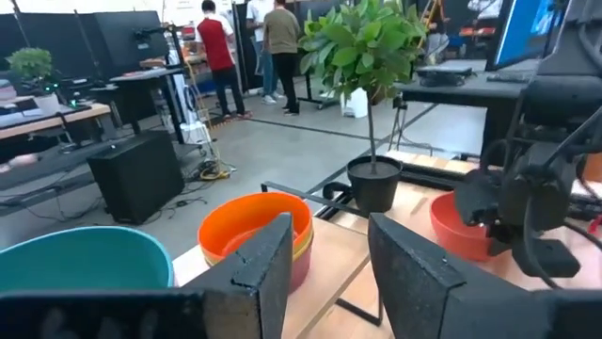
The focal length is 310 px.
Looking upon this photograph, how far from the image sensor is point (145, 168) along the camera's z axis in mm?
2372

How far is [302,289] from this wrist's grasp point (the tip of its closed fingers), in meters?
0.231

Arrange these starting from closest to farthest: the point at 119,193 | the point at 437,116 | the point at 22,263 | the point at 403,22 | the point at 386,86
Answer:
the point at 22,263
the point at 403,22
the point at 386,86
the point at 119,193
the point at 437,116

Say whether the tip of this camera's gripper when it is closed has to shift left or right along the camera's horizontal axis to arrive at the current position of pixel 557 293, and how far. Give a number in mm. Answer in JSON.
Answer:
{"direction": "right", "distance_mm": 21}

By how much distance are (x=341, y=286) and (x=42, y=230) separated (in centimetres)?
294.1

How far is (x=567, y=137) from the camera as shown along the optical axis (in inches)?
12.03

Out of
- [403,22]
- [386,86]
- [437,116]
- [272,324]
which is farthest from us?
[437,116]

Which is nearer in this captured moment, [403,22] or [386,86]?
[403,22]

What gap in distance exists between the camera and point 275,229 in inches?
3.55

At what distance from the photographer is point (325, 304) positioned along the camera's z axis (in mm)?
298

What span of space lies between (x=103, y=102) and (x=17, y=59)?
0.770 metres

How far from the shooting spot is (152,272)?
0.823 ft

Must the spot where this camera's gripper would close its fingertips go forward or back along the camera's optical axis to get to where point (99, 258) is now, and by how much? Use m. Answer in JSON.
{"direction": "forward", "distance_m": 0.144}

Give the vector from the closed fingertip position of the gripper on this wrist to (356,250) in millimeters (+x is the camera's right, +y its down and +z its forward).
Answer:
(53, 74, 251)

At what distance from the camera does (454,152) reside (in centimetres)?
281.5

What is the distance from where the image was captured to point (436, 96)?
42.72 inches

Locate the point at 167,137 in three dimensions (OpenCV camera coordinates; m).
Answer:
(-1.161, -0.303, 2.596)

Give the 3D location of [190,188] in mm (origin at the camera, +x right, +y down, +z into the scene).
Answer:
(-1067, 153, 2869)

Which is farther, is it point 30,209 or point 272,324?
point 30,209

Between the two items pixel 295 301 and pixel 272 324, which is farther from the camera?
pixel 295 301

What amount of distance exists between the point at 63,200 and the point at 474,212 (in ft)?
11.165

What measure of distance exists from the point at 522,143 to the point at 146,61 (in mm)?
3563

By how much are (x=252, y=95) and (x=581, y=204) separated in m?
5.524

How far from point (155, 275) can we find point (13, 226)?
3.169m

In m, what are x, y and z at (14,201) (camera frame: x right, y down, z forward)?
(-2.222, 0.219, 2.318)

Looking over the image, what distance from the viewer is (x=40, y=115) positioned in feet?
7.610

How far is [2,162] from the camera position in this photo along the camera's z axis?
3065 mm
